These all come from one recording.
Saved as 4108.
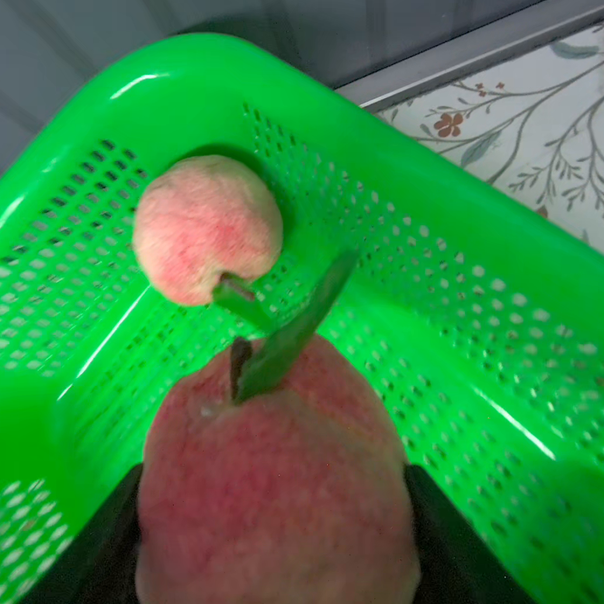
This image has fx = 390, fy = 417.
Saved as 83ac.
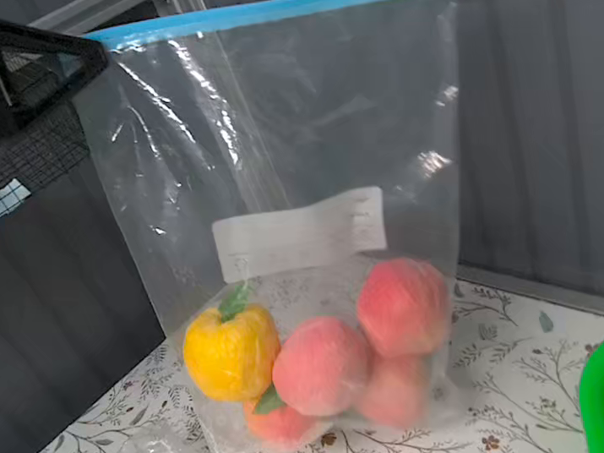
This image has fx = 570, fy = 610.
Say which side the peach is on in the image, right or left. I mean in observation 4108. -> Left
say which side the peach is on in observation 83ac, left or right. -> Right
